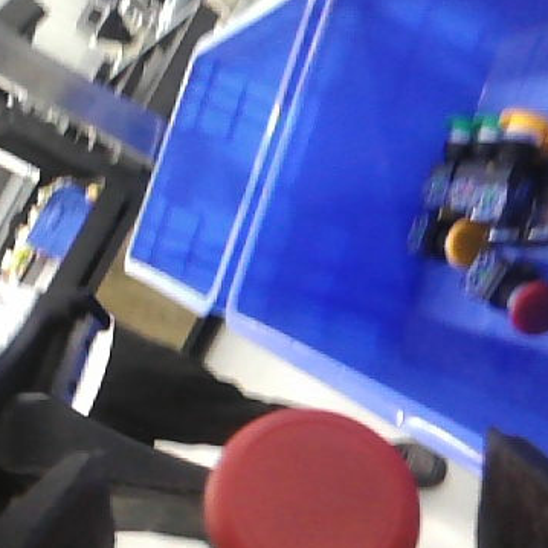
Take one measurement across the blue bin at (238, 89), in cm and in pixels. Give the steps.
Real size ≈ 31.4 cm
Edges: (170, 295), (266, 5)
Apparent size = √((266 - 170)² + (295 - 5)²) = 305 px
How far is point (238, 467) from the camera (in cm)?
13.7
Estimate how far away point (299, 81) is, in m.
0.643
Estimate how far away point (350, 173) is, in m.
0.620
